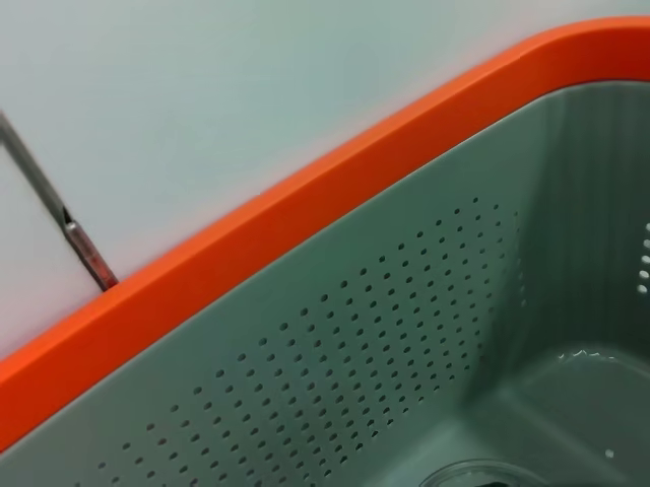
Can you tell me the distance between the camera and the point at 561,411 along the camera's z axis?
332mm

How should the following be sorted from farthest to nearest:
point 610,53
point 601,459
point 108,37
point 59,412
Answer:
point 601,459
point 610,53
point 59,412
point 108,37

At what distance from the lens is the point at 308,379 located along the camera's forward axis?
0.265m

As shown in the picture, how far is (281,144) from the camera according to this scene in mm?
216

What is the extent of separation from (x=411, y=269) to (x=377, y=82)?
84 millimetres

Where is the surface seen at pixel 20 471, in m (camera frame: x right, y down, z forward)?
(-0.097, 0.073, 0.203)

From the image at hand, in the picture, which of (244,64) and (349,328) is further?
(349,328)

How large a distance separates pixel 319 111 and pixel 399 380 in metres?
0.147

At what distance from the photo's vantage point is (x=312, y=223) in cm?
22.7

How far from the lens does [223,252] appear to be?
0.693 ft

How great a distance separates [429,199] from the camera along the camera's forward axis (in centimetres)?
25.3

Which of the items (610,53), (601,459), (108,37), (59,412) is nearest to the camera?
(108,37)

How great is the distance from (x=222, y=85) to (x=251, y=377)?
4.51 inches

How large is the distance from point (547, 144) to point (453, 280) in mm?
72

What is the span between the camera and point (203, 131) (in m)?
0.199

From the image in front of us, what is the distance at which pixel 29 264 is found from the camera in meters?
0.192

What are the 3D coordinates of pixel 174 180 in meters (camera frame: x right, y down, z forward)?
(-0.047, -0.022, 0.202)

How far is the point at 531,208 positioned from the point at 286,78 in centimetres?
14.2

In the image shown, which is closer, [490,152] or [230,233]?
[230,233]

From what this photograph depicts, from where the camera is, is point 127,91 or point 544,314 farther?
point 544,314

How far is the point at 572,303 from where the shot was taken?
33.1 centimetres

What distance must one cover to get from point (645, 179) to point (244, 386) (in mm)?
192

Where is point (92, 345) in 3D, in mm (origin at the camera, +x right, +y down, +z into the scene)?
(-72, 31, 199)
